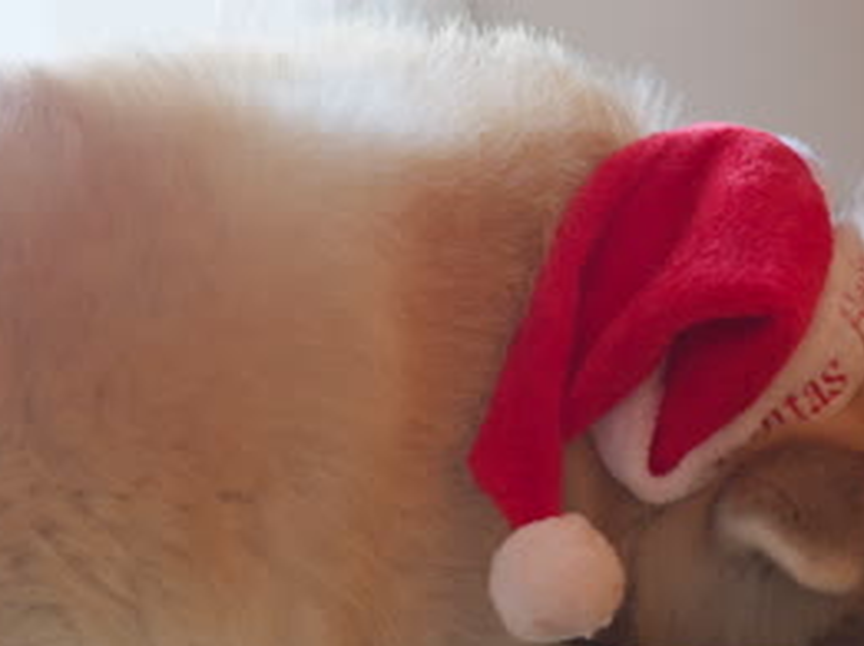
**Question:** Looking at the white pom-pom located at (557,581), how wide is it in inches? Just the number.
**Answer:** 2.3

